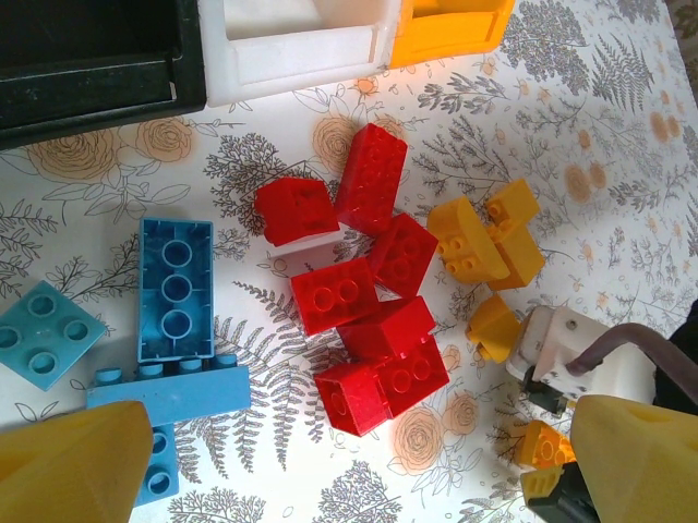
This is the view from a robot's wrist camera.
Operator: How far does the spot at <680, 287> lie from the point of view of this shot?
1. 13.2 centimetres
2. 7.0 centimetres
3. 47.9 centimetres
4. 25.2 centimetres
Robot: 3
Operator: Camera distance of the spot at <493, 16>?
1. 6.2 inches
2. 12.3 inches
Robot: 2
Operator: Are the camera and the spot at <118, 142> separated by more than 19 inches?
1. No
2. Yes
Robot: 1
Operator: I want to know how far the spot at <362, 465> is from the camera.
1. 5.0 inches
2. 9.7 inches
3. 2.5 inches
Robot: 2
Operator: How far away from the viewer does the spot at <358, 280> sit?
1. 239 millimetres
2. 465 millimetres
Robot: 1
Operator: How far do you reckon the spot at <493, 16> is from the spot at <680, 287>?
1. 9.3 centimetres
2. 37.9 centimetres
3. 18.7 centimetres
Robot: 2
